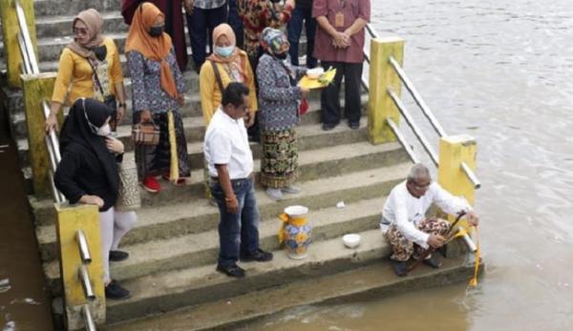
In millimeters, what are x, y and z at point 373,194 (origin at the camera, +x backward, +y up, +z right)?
(-7848, -274, 835)

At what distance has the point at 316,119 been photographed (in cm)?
848

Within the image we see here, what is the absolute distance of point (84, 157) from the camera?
18.5 feet

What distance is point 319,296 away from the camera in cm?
676

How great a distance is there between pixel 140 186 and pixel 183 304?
1232 mm

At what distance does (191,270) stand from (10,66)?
302cm

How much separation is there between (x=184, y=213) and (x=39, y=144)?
133 cm

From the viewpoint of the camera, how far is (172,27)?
7836 mm

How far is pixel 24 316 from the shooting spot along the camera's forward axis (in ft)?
22.1

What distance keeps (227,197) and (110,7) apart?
3.97 meters

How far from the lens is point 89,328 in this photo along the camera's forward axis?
18.9 feet

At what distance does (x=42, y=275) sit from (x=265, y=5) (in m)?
3.12

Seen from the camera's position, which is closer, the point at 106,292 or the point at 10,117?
the point at 106,292

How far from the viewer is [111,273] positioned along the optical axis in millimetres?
6430

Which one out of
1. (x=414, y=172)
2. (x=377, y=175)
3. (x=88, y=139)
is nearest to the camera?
(x=88, y=139)

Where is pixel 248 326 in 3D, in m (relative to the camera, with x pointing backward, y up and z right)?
(-6.39, -1.26, -0.29)

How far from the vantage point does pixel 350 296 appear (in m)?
6.81

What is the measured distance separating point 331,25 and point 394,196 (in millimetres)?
2123

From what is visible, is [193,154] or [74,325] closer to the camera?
[74,325]

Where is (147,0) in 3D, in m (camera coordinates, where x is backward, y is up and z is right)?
(-7.54, 1.52, -1.28)

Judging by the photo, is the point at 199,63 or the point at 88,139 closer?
the point at 88,139

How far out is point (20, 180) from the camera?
910cm

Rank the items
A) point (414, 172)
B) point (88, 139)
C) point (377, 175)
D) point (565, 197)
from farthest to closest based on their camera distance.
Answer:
point (565, 197) > point (377, 175) > point (414, 172) > point (88, 139)
